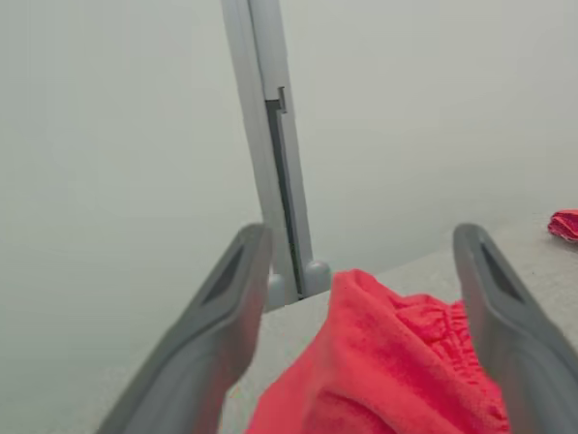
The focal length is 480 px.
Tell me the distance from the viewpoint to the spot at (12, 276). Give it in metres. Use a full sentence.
The spot at (12, 276) lies at roughly 0.601 m from the camera.
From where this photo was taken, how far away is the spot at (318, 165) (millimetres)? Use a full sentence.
Measured from the camera, the spot at (318, 165) is 657 mm away.
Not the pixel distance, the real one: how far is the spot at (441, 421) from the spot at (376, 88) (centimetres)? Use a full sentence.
The 3D distance between the spot at (441, 421) and the spot at (376, 88) comes to 54.0 cm.
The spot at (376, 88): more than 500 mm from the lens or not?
Yes.
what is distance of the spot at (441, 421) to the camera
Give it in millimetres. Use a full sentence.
The spot at (441, 421) appears at a camera distance of 163 mm.
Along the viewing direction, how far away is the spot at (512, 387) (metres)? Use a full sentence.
Along the camera's viewing axis, the spot at (512, 387) is 0.068 m out.
